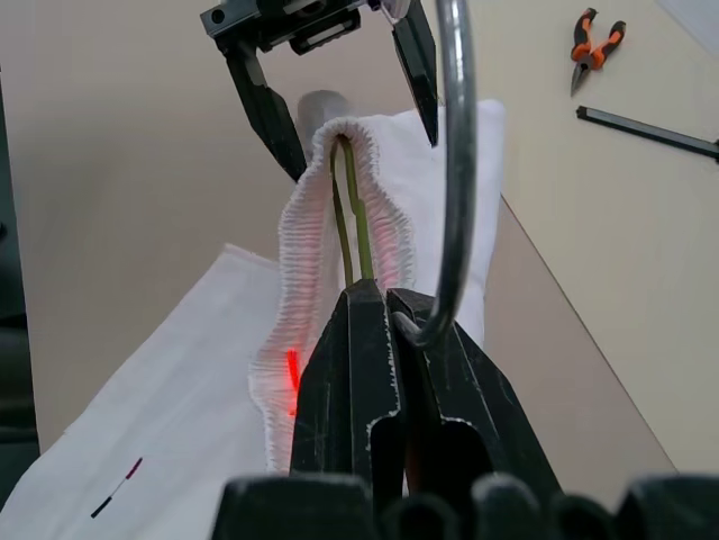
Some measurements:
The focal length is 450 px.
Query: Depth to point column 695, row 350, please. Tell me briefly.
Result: Approximately 34.9 cm.
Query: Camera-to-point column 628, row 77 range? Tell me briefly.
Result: Around 49.3 cm.
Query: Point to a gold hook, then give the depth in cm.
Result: There isn't a gold hook in this view.
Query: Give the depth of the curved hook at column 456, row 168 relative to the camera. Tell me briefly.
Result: Somewhere near 6.3 cm.
